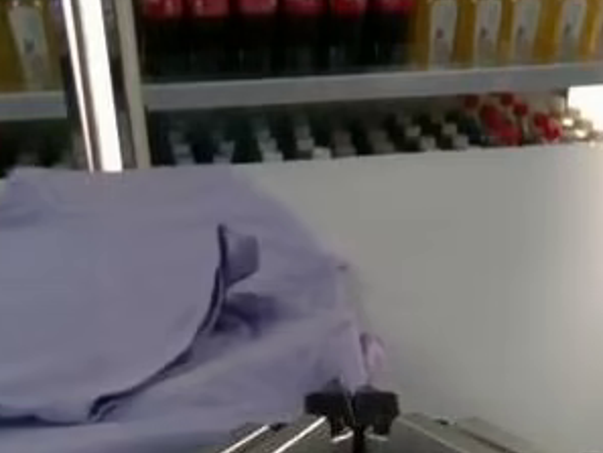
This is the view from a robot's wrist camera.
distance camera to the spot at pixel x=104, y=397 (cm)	29.6
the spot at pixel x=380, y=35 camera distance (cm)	108.4
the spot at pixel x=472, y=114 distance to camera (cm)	130.7
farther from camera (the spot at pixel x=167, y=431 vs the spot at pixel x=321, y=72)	spot at pixel x=321, y=72
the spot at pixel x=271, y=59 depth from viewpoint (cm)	107.5
